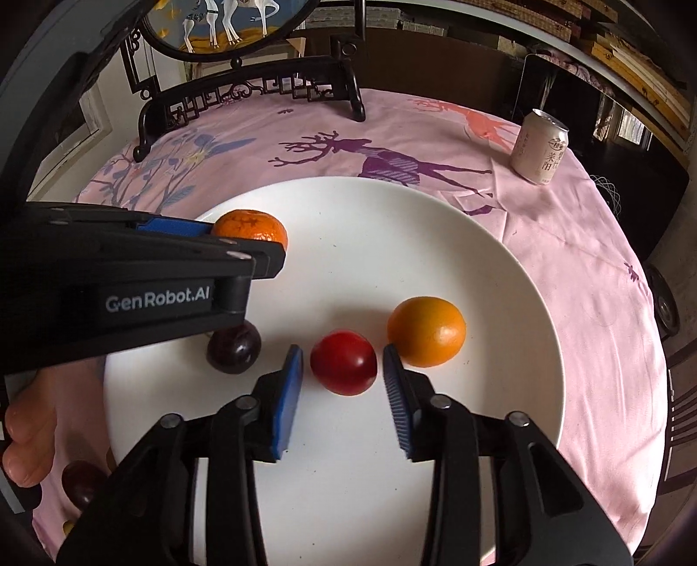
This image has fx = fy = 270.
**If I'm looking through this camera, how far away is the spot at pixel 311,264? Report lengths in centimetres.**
Roughly 17.3 cm.

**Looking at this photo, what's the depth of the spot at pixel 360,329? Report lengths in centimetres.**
Roughly 14.9 cm.

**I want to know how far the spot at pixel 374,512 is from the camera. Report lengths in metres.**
Roughly 0.094 m.

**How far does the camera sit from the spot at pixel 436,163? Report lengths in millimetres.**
Roughly 260 mm.

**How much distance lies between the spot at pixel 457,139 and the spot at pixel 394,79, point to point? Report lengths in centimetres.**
Roughly 73.9 cm.

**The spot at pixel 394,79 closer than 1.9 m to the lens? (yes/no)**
Yes.

